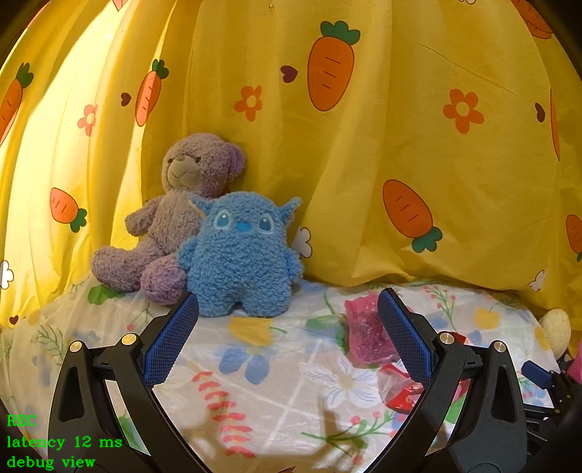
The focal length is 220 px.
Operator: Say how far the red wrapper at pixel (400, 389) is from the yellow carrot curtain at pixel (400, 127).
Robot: 40.1 centimeters
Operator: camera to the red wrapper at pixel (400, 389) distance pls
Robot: 20.1 centimeters
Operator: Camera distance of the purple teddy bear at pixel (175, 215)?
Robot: 40.6 centimeters
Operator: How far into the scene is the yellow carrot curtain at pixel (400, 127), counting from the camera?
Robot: 31.7 centimeters
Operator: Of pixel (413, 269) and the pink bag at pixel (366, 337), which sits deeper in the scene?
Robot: Pixel (413, 269)
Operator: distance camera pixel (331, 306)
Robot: 35.1 centimeters
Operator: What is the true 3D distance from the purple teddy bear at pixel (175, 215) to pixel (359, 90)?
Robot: 39.5 centimeters
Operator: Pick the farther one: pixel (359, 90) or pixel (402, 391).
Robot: Pixel (359, 90)
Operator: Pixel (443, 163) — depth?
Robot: 31.0 centimeters
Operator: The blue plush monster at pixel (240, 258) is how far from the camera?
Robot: 31.0 centimeters
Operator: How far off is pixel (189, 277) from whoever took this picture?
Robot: 31.1 centimeters
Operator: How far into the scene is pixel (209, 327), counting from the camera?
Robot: 28.6 centimeters
